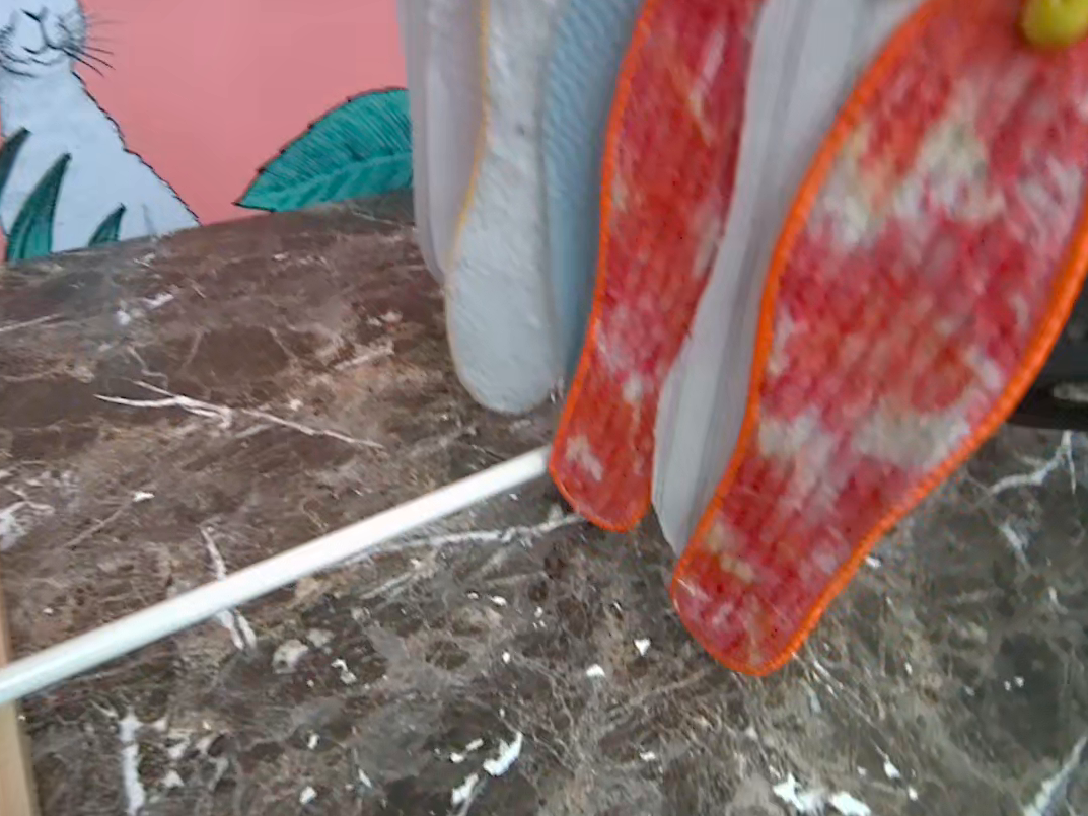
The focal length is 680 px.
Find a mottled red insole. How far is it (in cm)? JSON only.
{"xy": [948, 212], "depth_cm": 17.8}
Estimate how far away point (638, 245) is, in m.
0.27
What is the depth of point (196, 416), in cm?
39.8
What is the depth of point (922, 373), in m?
0.20
